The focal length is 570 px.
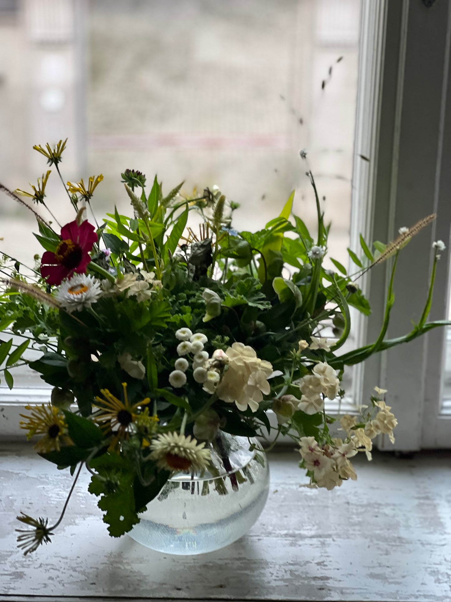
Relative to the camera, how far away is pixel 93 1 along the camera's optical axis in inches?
40.5

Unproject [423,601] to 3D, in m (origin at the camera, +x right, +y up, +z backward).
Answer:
(0.25, -0.38, -0.73)

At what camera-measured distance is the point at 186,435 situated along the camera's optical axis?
0.66 m

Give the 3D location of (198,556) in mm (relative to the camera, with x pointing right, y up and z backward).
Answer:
(-38, -356, -793)

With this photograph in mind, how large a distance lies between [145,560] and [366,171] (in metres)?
0.72

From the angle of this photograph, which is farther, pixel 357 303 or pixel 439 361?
pixel 439 361

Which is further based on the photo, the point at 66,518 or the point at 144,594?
the point at 66,518

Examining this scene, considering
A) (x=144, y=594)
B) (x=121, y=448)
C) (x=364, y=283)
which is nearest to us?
(x=121, y=448)

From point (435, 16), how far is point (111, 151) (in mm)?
608

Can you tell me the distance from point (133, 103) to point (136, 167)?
0.12 metres

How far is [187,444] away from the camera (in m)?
0.49

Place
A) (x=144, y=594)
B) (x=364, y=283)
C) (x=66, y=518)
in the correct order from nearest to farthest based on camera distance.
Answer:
(x=144, y=594)
(x=66, y=518)
(x=364, y=283)

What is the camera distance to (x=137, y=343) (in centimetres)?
58

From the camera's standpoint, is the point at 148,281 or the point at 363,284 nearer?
the point at 148,281

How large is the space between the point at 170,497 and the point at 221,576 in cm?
15

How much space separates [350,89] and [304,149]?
133mm

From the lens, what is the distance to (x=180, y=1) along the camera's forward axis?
1032 mm

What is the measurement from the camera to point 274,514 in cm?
90

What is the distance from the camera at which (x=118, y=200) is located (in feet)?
3.63

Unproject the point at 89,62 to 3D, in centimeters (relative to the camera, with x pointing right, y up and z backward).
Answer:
(-25, 44, -106)

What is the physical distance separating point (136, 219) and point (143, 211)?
0.09m

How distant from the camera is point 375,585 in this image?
75 centimetres

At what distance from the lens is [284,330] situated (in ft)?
2.33
